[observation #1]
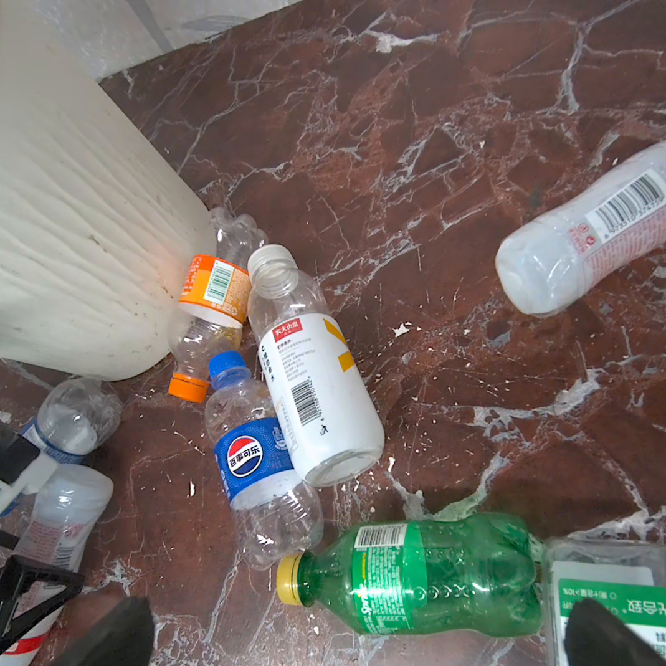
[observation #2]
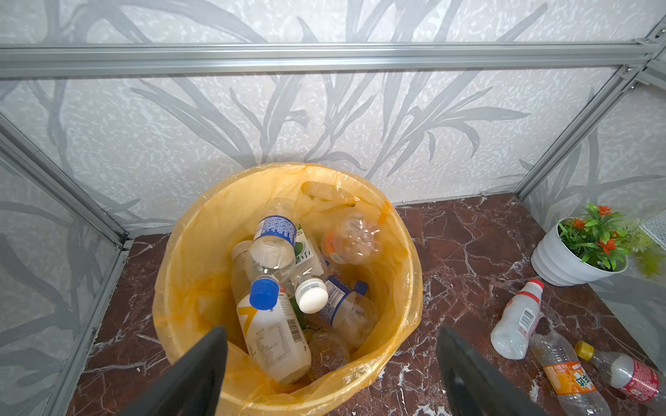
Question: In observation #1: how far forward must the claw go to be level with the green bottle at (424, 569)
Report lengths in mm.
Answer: 104 mm.

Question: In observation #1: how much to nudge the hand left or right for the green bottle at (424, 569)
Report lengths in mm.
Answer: 38 mm to the right.

